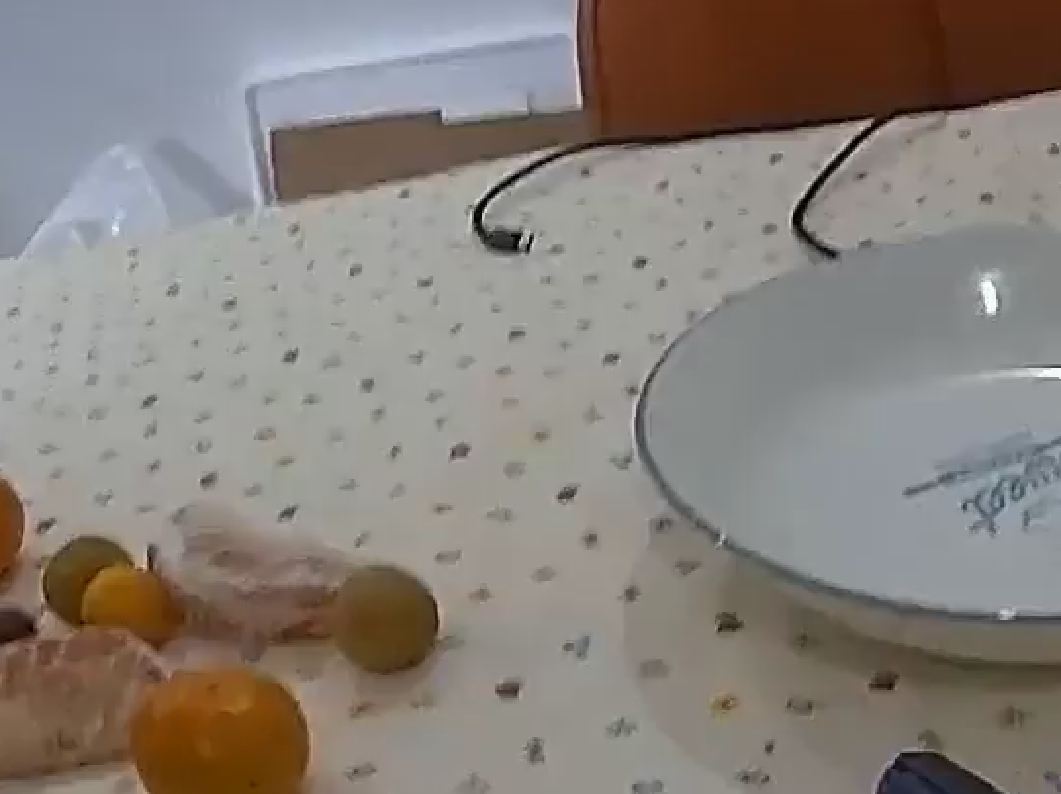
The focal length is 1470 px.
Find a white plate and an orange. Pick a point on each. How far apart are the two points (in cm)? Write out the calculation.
White plate: at (991, 446), depth ≈ 38.6 cm
Orange: at (218, 738), depth ≈ 31.2 cm
Difference in the image plane ≈ 21.4 cm
Depth difference = 38.6 - 31.2 = 7.4 cm
Total distance = √(difference in the image plane² + depth difference²) = √(21.4² + 7.4²) = 22.6 cm
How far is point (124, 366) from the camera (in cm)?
59.3
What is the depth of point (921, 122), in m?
0.656
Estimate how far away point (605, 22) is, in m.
0.739
